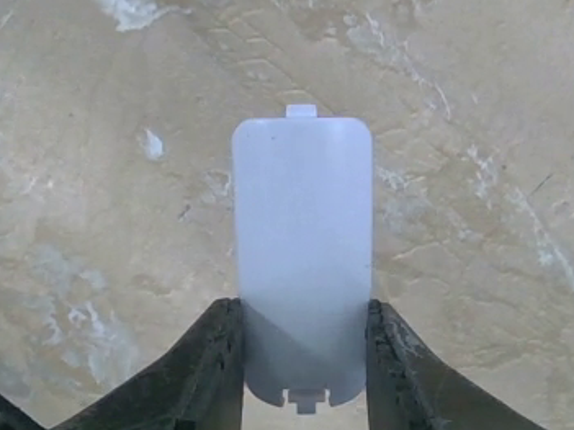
Query: I'd like the distance from the camera to the point at [453, 254]. Use mm. A rough figure will do.
Result: About 246 millimeters.
Query: Relative to the camera, is the point at [550, 95] nearer than the small white tabbed cover at [303, 232]? Answer yes or no.
Result: No.
Query: Give the depth of the point at [507, 41] relative to the camera. Use mm. A rough figure will do.
Result: About 232 millimeters.
Query: Is the point at [543, 399] less than 610 millimeters from the camera? Answer yes or no.
Result: Yes.
